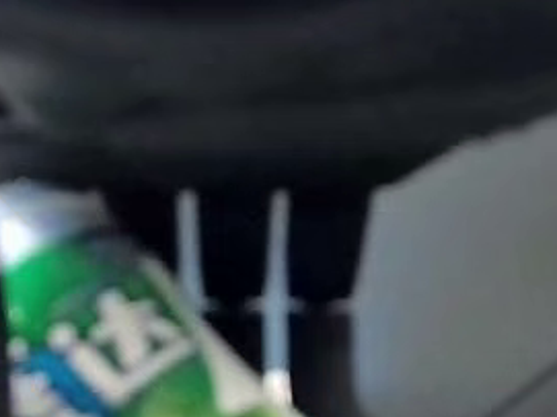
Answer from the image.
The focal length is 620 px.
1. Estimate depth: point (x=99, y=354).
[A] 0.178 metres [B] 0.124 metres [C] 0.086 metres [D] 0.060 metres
C
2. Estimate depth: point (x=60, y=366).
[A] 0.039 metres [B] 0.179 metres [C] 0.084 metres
C
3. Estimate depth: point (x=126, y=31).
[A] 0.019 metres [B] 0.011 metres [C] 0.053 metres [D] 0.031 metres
C
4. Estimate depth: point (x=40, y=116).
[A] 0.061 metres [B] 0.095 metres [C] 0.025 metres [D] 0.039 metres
A
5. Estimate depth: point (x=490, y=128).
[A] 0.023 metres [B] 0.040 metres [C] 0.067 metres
C
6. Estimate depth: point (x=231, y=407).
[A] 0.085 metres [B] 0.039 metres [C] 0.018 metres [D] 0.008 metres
A
